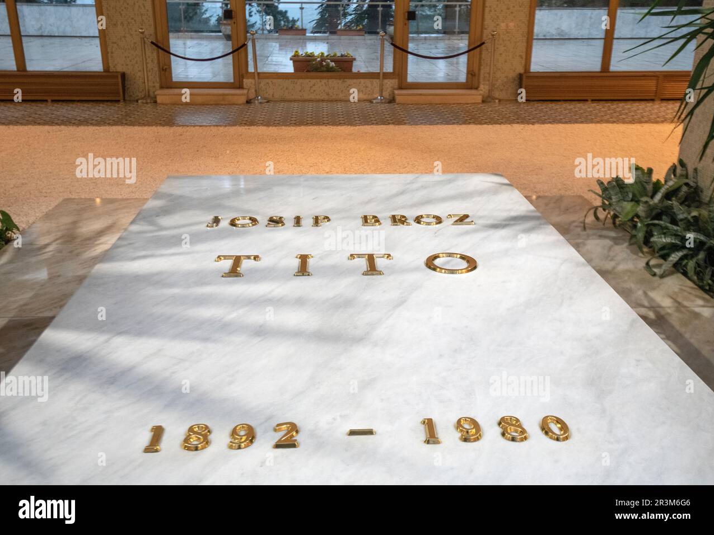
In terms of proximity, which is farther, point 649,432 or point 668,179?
point 668,179

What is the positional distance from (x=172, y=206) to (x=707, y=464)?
2.67 meters

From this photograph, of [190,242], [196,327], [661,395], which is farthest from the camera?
[190,242]

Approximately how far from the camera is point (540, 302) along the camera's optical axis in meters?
2.44

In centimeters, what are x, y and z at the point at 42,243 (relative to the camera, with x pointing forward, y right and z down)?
(444, -204, -15)

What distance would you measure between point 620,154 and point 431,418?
5.94m

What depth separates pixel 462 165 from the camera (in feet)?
21.4

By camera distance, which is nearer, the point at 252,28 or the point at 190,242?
the point at 190,242

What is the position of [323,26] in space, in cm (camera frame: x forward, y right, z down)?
(1035, -51, -364)

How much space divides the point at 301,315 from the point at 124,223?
2.95 meters

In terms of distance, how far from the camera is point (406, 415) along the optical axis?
1.79 meters

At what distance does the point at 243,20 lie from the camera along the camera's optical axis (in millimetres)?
10142

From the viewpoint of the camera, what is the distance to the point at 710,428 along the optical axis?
68.7 inches

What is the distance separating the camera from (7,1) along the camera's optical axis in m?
9.80

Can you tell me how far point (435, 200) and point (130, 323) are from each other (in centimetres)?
186

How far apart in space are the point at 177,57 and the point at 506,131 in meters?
5.13

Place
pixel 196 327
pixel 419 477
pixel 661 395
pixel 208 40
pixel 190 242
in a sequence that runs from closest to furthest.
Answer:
pixel 419 477 < pixel 661 395 < pixel 196 327 < pixel 190 242 < pixel 208 40

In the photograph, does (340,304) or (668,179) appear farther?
(668,179)

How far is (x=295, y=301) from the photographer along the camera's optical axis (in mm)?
2425

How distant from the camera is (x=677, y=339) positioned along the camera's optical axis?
330 cm

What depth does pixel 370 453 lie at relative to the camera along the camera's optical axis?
5.40 ft

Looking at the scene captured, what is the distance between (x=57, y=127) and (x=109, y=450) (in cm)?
743

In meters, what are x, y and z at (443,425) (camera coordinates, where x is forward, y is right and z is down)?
(1.75, 0.22, 0.40)
